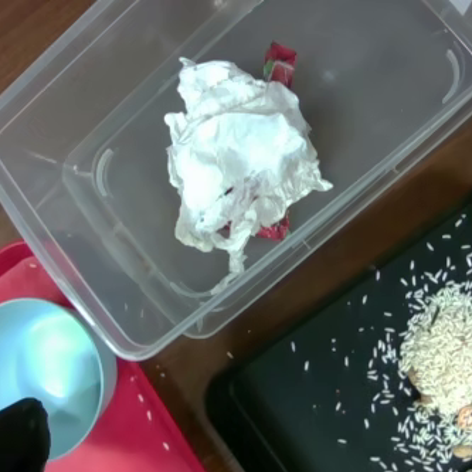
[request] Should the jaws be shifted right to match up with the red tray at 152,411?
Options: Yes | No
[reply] No
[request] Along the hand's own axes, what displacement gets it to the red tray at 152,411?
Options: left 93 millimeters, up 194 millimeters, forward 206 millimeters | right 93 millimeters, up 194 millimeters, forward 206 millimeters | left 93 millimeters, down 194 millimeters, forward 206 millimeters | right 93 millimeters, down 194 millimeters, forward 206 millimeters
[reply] left 93 millimeters, down 194 millimeters, forward 206 millimeters
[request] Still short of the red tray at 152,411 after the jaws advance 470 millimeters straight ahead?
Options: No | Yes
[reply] No
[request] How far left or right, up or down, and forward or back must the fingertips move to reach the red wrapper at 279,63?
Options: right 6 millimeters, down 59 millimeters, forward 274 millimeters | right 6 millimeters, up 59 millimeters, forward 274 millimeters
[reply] right 6 millimeters, up 59 millimeters, forward 274 millimeters
